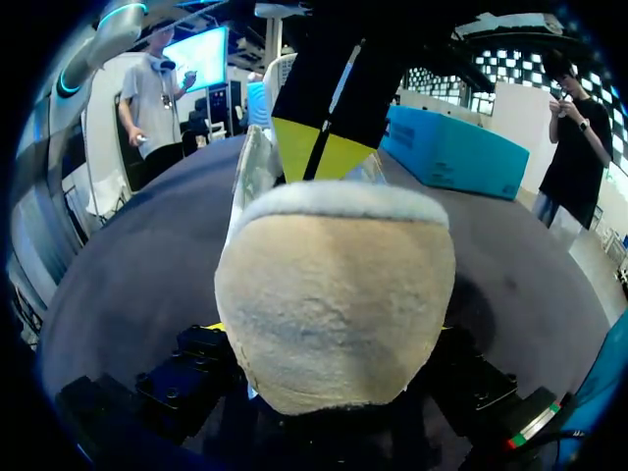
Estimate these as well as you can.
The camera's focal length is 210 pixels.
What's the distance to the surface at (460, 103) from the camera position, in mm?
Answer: 4389 mm.
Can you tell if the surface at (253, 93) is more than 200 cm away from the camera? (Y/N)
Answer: Y.
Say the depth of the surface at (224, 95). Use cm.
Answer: 327.9 cm.
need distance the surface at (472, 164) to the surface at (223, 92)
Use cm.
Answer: 499.7 cm.
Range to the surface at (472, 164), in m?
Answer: 0.308 m.
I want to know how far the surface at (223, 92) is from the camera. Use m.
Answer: 3.232 m.
